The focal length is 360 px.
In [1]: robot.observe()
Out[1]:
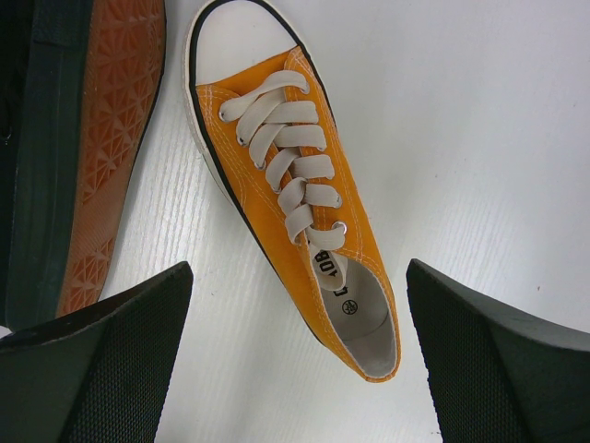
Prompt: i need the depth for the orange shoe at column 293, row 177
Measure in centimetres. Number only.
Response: 20.3

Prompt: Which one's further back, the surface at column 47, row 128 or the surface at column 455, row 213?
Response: surface at column 455, row 213

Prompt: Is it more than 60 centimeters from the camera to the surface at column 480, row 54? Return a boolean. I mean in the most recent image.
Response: false

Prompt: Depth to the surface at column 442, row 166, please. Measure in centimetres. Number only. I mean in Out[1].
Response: 27.5

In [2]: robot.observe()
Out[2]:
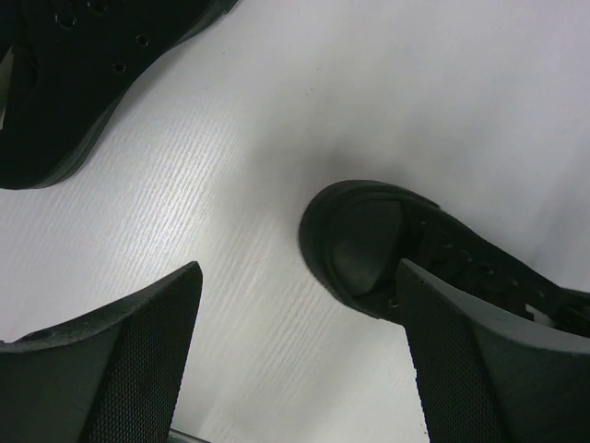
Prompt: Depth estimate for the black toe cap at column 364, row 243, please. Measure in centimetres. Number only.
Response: 23.0

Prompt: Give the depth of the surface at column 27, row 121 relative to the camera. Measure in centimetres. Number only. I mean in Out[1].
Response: 15.5

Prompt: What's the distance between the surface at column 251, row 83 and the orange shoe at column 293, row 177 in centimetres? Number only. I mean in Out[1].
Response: 5.7

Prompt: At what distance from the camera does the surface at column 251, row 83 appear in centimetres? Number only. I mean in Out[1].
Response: 20.1

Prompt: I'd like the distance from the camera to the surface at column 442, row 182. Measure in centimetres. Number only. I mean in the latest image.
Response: 28.0

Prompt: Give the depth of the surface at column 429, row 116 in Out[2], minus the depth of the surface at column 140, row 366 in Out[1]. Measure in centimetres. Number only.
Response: 16.6

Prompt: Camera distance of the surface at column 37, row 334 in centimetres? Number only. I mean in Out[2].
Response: 7.6

